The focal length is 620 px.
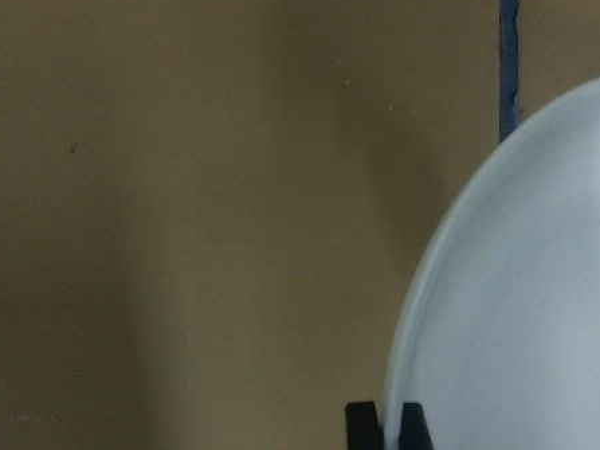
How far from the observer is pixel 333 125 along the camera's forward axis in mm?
251

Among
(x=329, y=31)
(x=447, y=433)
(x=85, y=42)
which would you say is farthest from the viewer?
(x=329, y=31)

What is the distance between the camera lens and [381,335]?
0.899 ft

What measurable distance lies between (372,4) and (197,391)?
17.1cm

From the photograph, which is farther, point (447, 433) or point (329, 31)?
point (329, 31)

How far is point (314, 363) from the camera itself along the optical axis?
26.8cm

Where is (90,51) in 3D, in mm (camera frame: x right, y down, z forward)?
(-74, -61, 224)

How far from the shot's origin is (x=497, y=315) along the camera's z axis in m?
0.192

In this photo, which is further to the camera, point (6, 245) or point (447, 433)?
point (6, 245)

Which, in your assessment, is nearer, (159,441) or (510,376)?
(510,376)

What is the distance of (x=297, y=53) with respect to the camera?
242 mm

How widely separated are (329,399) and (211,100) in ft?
0.449

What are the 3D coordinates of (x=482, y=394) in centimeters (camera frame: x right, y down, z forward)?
(5.7, 5.3, 19.3)

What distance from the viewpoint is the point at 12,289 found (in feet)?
0.761

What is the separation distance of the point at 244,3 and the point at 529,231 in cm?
13.2

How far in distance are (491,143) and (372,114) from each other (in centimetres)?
5.8

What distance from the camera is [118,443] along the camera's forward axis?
9.95 inches

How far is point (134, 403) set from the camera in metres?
0.251

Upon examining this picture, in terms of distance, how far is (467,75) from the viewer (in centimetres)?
26.3

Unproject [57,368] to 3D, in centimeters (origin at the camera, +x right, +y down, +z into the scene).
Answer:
(-9.2, 5.4, 24.1)

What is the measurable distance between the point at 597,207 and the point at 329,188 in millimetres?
103

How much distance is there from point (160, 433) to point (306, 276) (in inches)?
3.41

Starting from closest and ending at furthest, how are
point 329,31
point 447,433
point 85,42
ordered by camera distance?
1. point 447,433
2. point 85,42
3. point 329,31
